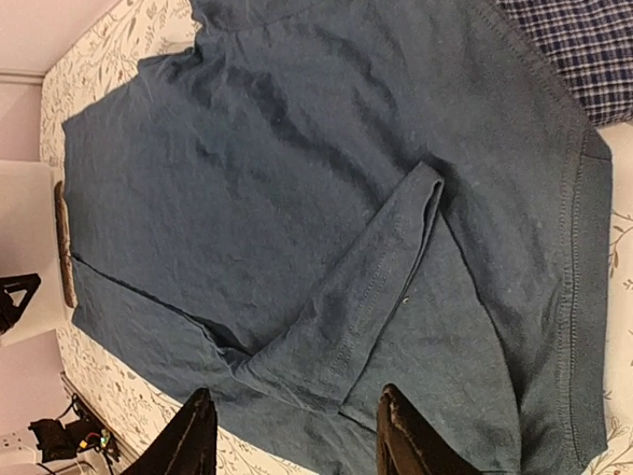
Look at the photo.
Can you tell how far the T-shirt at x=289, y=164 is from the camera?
246 mm.
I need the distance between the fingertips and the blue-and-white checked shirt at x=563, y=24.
189 mm.
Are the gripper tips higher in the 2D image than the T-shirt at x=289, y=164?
No.
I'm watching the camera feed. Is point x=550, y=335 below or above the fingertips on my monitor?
Above.
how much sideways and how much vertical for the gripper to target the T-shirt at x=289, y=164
Left 2 mm; up 14 mm.
